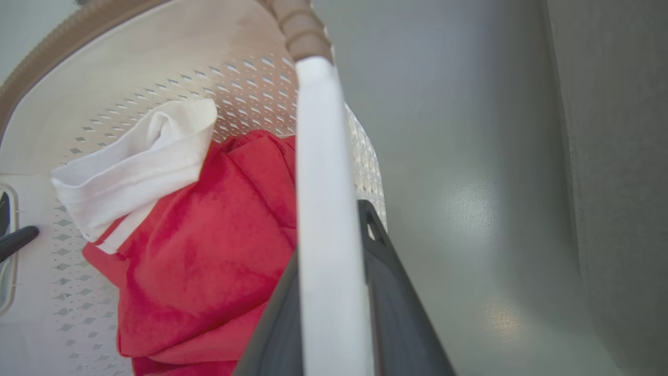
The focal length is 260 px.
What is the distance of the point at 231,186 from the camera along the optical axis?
14.7cm

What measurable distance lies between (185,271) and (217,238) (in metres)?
0.028

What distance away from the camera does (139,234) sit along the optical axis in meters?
0.160

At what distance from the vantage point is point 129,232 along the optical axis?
16.2cm

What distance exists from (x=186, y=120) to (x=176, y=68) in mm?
30

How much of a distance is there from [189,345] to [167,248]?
0.201 feet

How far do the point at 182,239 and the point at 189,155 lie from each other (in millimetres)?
48

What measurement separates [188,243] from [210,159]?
0.168 feet

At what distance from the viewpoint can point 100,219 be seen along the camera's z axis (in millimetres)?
151

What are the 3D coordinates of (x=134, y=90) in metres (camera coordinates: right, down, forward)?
(-0.122, -0.059, 0.151)

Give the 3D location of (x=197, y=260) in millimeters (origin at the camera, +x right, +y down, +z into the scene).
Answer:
(-78, 42, 143)

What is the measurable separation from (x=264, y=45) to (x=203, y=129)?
0.057 m

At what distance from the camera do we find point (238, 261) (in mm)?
139

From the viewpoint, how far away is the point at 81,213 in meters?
0.146

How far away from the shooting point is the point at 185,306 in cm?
14.6

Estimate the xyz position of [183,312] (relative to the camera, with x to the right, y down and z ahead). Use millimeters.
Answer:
(-89, 74, 148)

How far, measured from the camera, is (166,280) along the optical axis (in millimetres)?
146

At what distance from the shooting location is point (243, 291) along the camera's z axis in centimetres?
13.8
